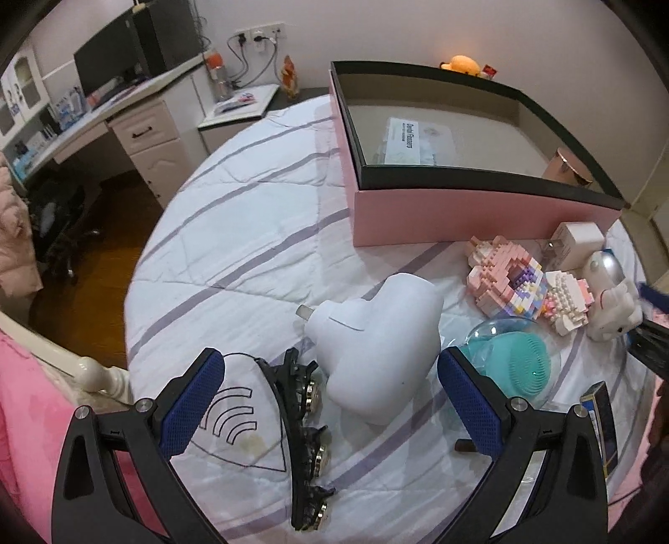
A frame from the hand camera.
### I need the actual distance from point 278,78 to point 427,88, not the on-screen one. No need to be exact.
approx 44 inches

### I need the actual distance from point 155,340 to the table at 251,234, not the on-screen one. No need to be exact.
approx 4 inches

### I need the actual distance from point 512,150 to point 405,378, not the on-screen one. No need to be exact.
approx 12 inches

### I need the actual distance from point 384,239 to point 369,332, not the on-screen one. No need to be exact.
approx 3 inches

